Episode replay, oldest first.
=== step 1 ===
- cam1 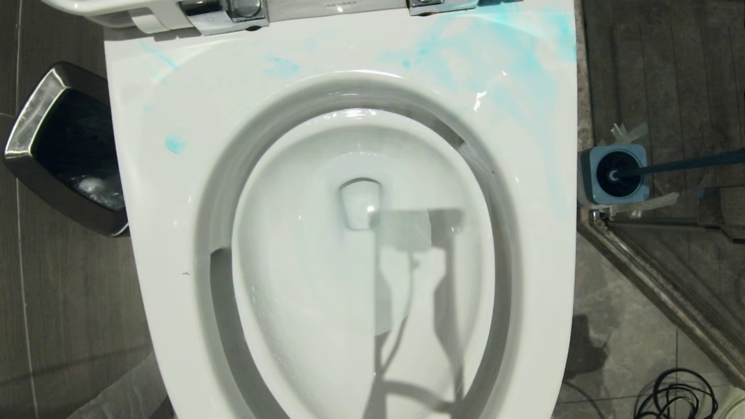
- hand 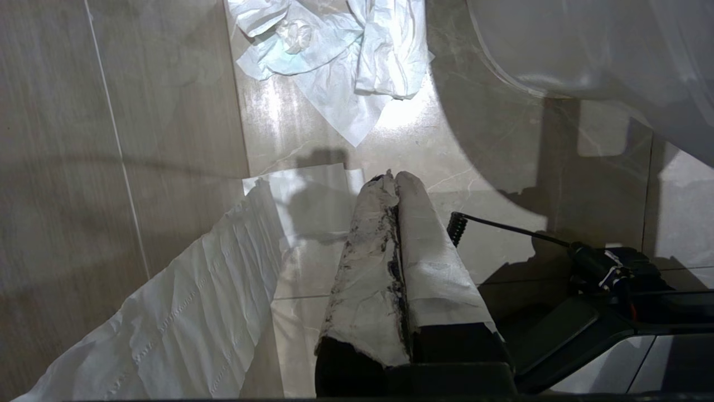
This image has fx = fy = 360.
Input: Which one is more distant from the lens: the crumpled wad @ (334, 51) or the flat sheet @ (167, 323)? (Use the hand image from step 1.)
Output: the crumpled wad
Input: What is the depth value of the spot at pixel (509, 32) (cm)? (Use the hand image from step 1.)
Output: 45.4 centimeters
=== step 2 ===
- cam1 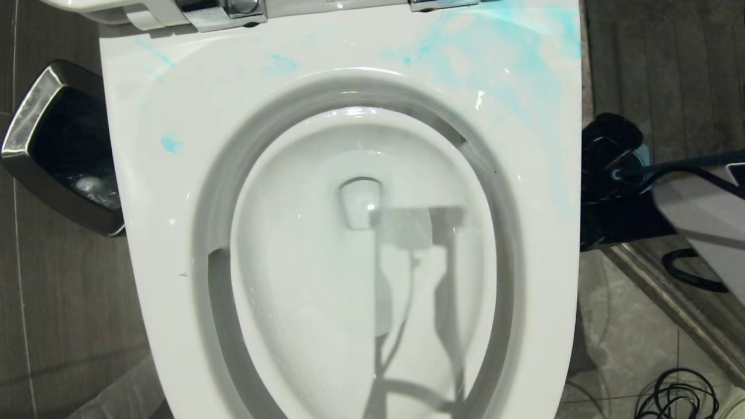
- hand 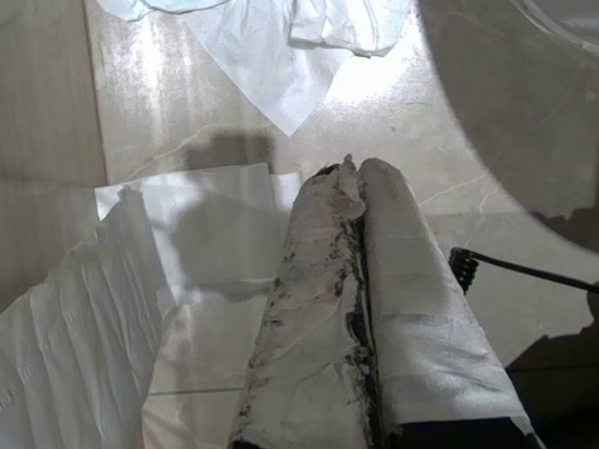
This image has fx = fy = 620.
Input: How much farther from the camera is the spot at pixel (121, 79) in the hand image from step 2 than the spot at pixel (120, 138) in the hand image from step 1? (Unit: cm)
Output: 25.7 centimeters
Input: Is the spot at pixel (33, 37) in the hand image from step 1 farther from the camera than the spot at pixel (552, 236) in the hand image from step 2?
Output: no
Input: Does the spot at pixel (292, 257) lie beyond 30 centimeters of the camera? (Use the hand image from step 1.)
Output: yes
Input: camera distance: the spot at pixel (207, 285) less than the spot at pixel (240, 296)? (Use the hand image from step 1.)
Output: yes
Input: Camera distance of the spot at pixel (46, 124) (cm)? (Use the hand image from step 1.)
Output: 22.3 centimeters
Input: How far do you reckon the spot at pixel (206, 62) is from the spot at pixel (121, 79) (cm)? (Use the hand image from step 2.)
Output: 7.8 centimeters
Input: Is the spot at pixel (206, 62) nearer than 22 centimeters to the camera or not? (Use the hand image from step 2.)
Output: no
